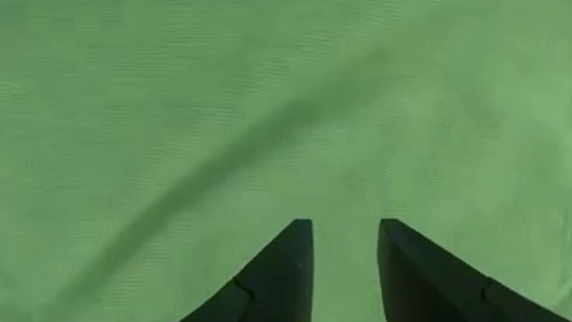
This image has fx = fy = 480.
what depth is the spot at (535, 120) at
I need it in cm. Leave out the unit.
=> 22.8
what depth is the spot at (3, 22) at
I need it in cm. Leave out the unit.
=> 21.3
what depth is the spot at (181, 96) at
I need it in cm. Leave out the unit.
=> 21.5
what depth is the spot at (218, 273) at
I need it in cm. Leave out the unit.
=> 21.8
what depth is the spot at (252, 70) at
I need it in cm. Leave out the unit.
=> 21.3
